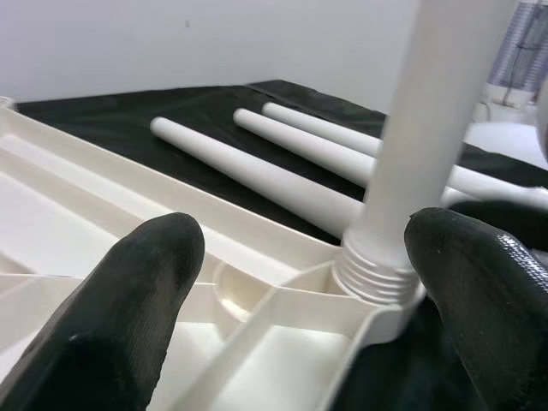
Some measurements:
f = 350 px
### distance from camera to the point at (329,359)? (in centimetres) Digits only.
20.9

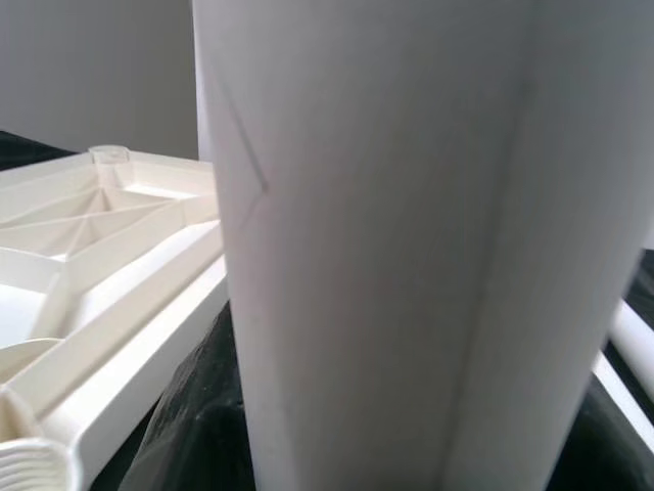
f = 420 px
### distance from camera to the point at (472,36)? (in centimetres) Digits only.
3.7

